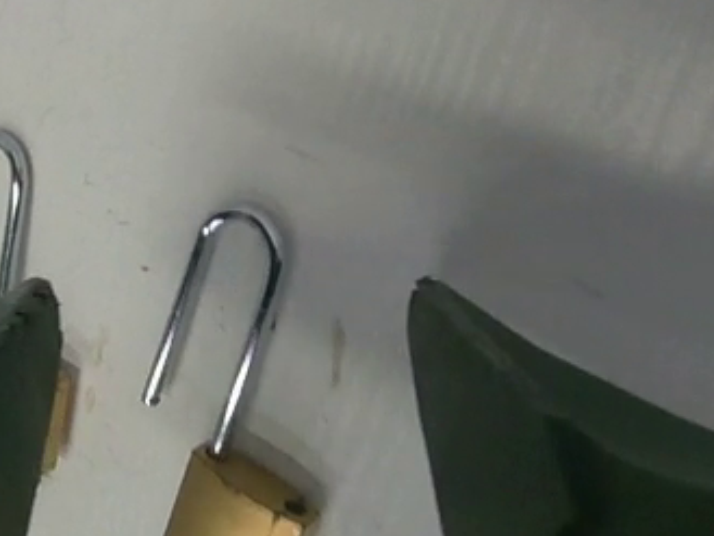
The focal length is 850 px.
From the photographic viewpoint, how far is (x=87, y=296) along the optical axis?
0.202m

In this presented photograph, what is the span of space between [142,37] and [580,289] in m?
0.106

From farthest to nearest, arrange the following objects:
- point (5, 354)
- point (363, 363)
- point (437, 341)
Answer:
point (363, 363) > point (437, 341) > point (5, 354)

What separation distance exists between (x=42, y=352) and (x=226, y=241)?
57 millimetres

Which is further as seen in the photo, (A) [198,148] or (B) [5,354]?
(A) [198,148]

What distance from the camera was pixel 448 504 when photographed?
130 millimetres

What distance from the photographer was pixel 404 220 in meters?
0.161

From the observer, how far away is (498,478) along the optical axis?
10.6cm

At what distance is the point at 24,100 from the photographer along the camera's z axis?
0.201 meters

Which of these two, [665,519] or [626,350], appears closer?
[665,519]

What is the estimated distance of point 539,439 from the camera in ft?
0.301

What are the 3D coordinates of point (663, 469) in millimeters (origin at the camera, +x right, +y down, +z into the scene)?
(25, 16, 74)

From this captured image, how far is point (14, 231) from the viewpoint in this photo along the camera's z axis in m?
0.207

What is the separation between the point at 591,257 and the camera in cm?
14.7

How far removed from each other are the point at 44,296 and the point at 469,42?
8.5 cm

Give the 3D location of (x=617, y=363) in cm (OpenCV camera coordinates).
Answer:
(4.2, 1.5, 14.8)

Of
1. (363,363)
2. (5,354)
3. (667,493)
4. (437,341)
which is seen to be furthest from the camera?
(363,363)

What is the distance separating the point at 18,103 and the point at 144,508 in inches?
4.15

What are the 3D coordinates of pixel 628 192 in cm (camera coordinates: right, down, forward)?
(4.3, -1.3, 14.2)

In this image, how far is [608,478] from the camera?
0.250 ft

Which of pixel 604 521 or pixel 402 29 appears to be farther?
pixel 402 29

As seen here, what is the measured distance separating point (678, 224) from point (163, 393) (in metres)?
0.116
